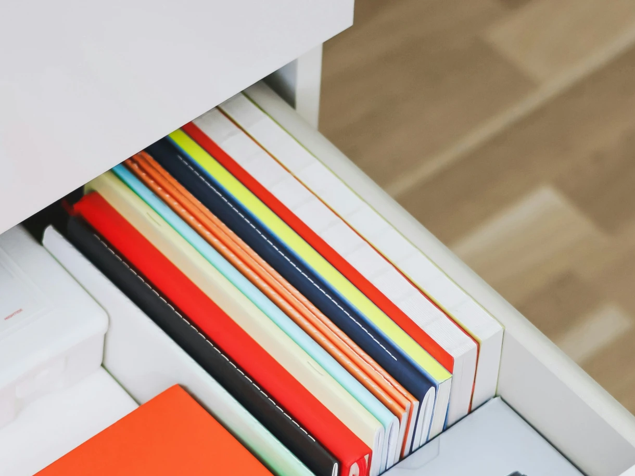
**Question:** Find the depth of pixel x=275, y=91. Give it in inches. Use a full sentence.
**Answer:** Pixel x=275, y=91 lies at roughly 40.2 inches from the camera.

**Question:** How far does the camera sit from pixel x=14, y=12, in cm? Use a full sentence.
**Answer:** From the lens, pixel x=14, y=12 is about 83.6 centimeters away.

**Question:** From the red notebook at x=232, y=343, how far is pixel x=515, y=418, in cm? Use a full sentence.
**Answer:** From the red notebook at x=232, y=343 to pixel x=515, y=418 it is 12.6 centimeters.

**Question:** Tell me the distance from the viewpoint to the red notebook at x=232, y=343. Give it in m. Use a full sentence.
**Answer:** From where the picture was taken, the red notebook at x=232, y=343 is about 0.966 meters away.

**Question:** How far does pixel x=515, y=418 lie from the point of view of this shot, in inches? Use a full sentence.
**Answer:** Pixel x=515, y=418 has a depth from the camera of 38.6 inches.

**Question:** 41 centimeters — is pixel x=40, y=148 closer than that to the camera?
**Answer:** no

